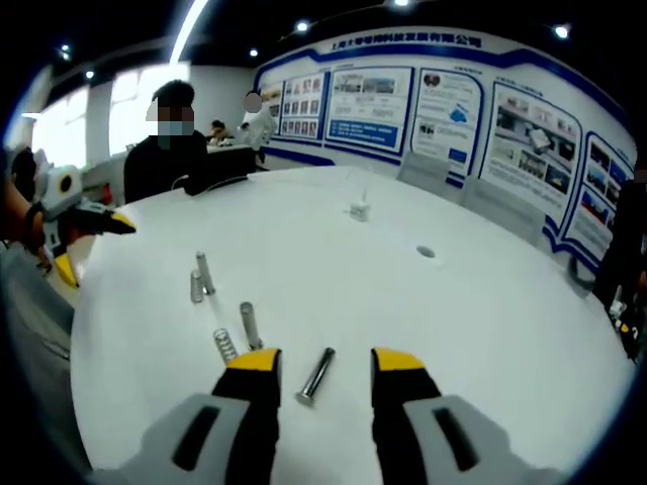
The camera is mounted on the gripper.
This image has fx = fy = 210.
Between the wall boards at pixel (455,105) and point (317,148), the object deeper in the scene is point (317,148).
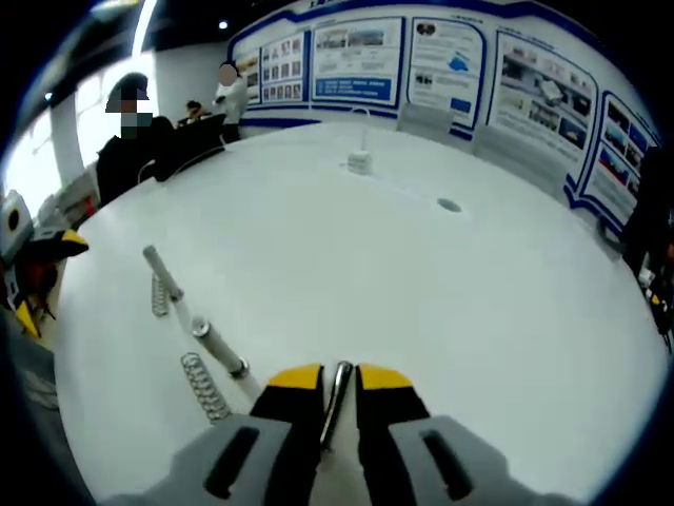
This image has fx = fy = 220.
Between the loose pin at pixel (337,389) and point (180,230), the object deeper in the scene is point (180,230).
